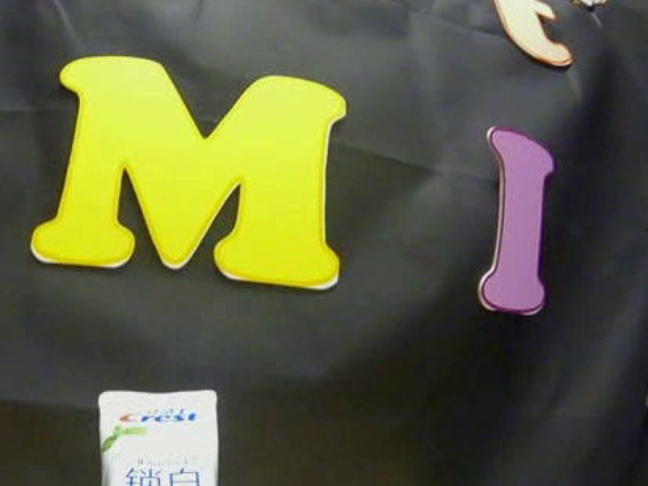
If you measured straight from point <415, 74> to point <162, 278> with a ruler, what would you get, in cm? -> 50.8
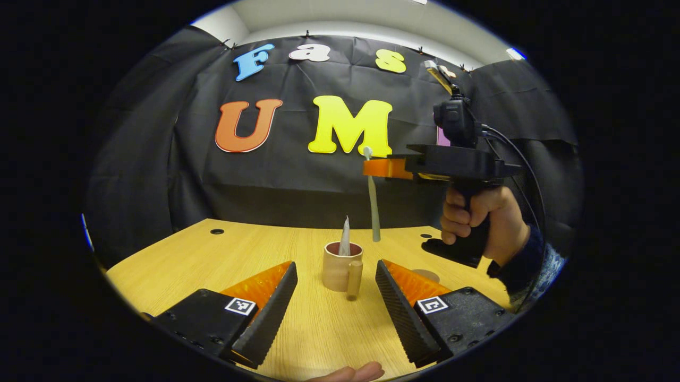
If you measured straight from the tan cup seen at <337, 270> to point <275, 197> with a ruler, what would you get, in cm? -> 46.6
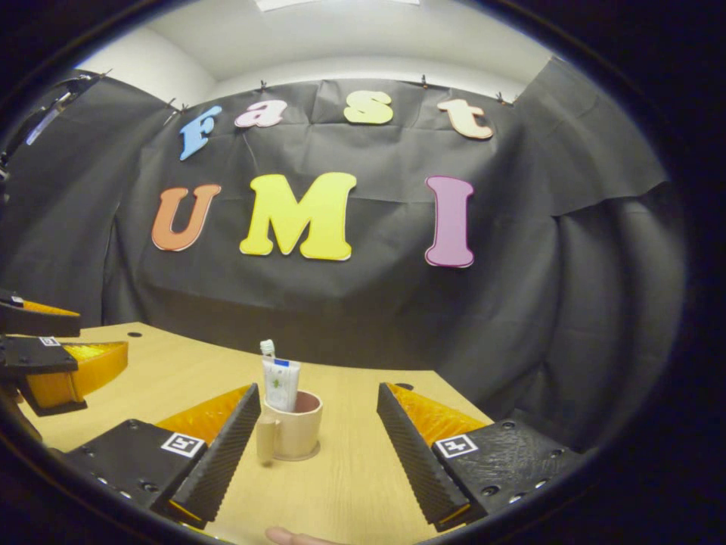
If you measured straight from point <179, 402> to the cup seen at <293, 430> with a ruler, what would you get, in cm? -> 24.6
